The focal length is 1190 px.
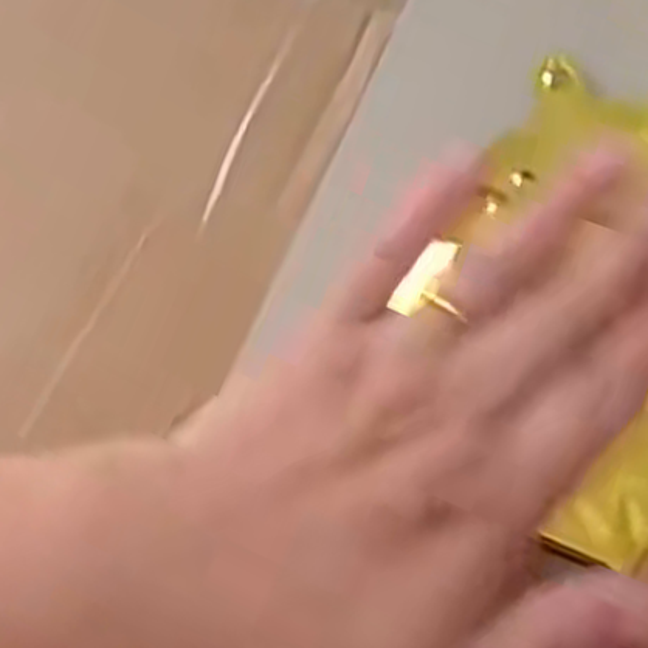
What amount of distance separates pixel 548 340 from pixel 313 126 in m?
0.11

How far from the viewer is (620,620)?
0.26 metres

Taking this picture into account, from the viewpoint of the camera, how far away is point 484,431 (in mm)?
264

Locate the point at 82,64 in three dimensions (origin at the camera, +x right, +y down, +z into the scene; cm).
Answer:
(-7.1, -7.6, 34.9)

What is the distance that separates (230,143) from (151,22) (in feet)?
0.15

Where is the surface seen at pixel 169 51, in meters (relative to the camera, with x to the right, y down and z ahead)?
(-0.046, -0.081, 0.351)

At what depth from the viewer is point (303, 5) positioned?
0.36 m

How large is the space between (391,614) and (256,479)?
0.128 feet

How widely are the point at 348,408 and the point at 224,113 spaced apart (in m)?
0.12

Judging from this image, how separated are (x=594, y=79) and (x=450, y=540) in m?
0.15

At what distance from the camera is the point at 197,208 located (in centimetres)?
33.9

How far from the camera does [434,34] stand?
0.35 m

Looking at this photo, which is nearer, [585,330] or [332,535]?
[332,535]

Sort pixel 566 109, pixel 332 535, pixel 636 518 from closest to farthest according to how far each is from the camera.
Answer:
pixel 332 535 < pixel 636 518 < pixel 566 109

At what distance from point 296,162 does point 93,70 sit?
0.07m

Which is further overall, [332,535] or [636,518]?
[636,518]

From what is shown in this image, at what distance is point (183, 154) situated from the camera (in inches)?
13.46

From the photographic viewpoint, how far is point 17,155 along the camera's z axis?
340 millimetres

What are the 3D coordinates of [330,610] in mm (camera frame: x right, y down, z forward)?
(1, 57, 241)

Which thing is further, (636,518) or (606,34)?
(606,34)

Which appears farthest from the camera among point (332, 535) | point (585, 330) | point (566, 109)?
point (566, 109)

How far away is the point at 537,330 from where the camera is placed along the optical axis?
27.2 centimetres

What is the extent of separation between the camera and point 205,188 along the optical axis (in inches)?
13.38
